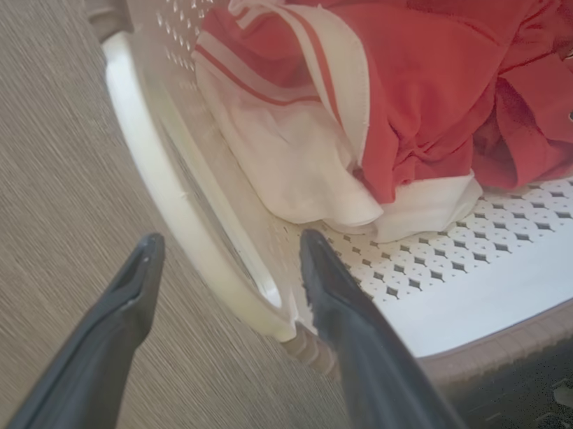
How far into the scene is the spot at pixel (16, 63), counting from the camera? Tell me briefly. That's 220mm.
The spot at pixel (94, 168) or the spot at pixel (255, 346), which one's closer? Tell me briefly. The nearer one is the spot at pixel (94, 168).
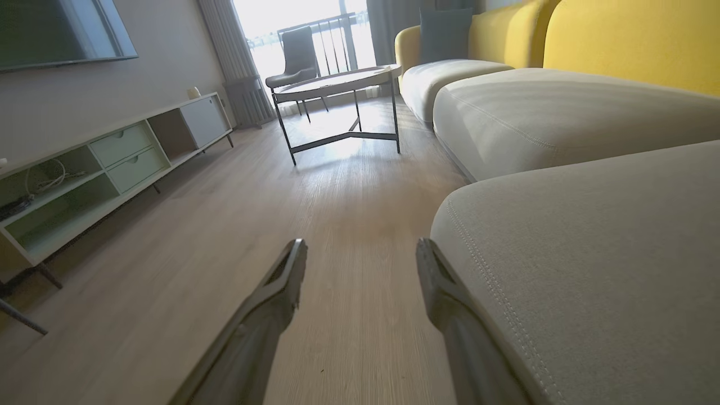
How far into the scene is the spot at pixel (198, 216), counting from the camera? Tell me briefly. That's 1444mm.
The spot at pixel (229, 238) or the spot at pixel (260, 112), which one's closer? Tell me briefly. The nearer one is the spot at pixel (229, 238).
